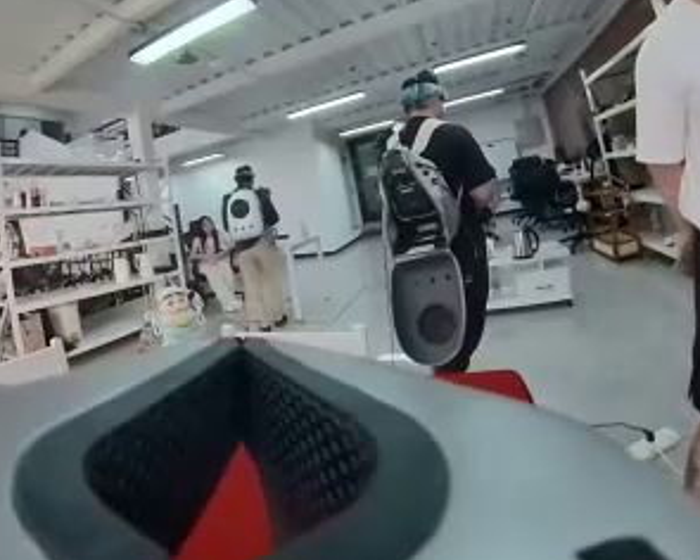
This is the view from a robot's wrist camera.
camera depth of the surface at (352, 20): 3.05 metres
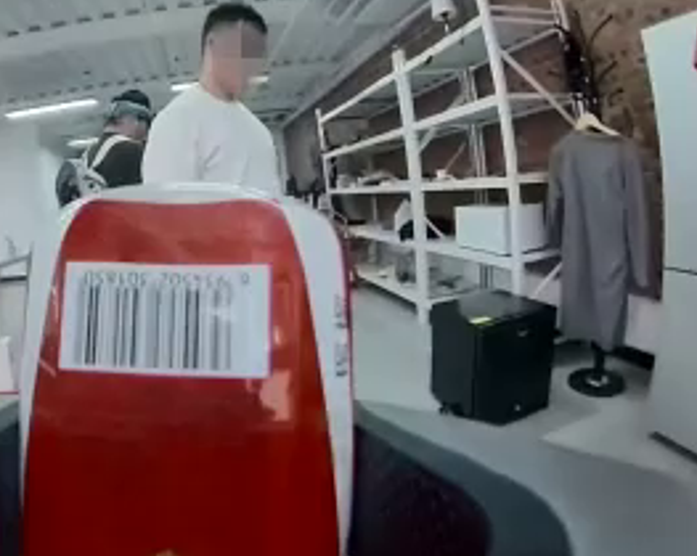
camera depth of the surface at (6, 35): 2.25 metres
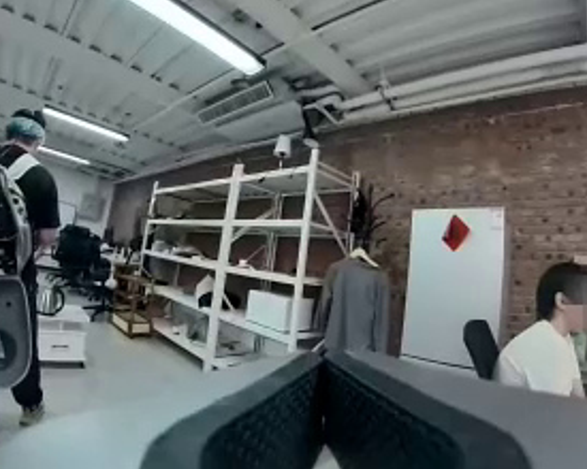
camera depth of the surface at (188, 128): 4.42 metres
